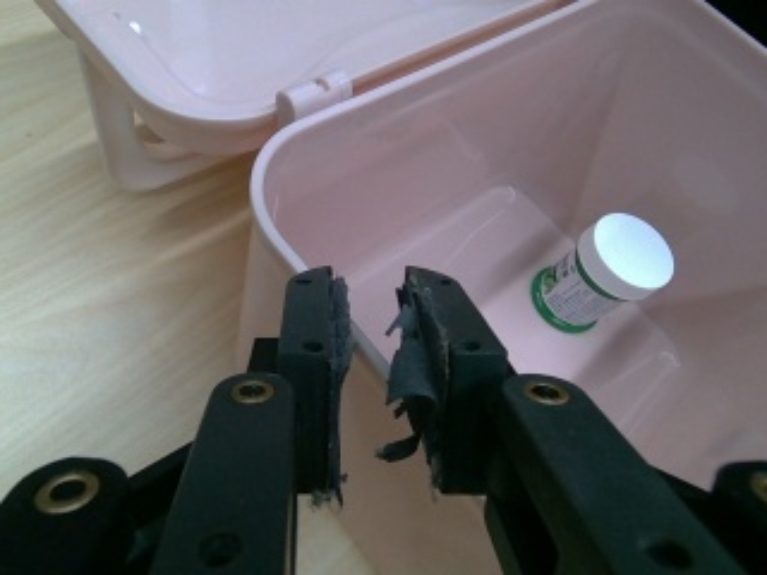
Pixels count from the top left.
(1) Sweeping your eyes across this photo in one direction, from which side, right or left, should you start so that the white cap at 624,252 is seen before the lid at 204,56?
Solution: right
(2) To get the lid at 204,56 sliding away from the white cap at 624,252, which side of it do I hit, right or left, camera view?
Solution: right
